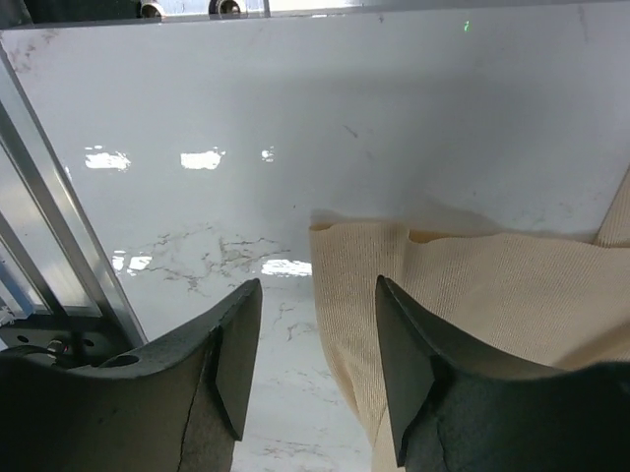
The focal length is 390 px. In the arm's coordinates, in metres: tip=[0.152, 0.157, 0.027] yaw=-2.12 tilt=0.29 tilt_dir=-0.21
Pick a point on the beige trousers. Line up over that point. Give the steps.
Beige trousers: at (547, 300)
Where the gripper would land: (321, 252)
Gap right in the image ~ 0.100 m
Gap up in the image ~ -0.020 m
Image right, in the arm's axes = (cos(yaw), sin(yaw)) = (cos(-2.12), sin(-2.12)) = (-0.522, -0.853)
Image up, in the arm's axes = (-sin(yaw), cos(yaw)) = (0.853, -0.522)
Move = gap right * image right + gap up * image up = 0.100 * (-0.522, -0.853) + (-0.020) * (0.853, -0.522) = (-0.069, -0.075) m
Goal = tip + move = (0.152, 0.157) + (-0.069, -0.075) = (0.083, 0.082) m
Distance to move = sqrt((-0.069)**2 + (-0.075)**2) = 0.102 m
Lined up to begin with (within 0.02 m)? 0.102 >= 0.02, so no
